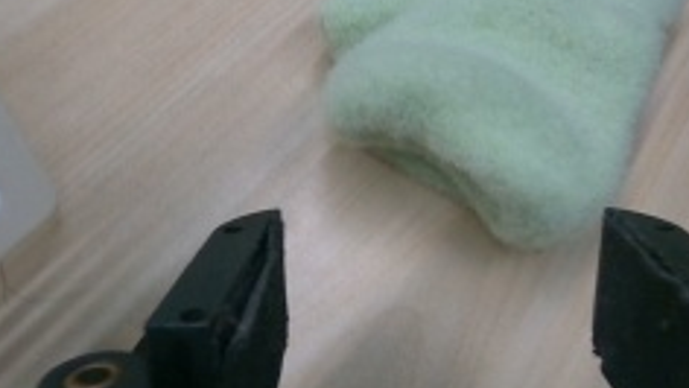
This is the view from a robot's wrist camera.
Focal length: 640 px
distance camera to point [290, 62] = 17.2 centimeters
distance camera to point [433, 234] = 14.8 centimeters
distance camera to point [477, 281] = 14.2 centimeters
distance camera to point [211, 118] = 16.2 centimeters
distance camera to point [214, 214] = 14.9 centimeters
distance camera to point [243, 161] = 15.6 centimeters
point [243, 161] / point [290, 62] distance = 3.3 centimeters
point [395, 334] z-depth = 13.6 centimeters
